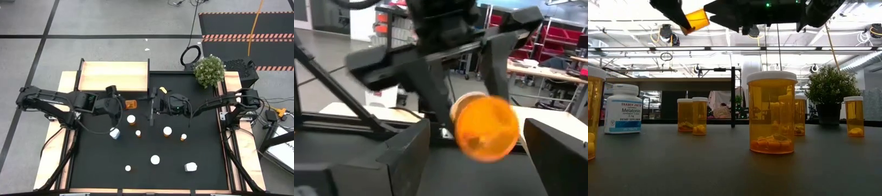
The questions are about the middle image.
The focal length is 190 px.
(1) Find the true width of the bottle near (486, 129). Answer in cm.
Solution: 4.0 centimetres
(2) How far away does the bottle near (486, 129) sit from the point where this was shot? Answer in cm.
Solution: 11.6 centimetres
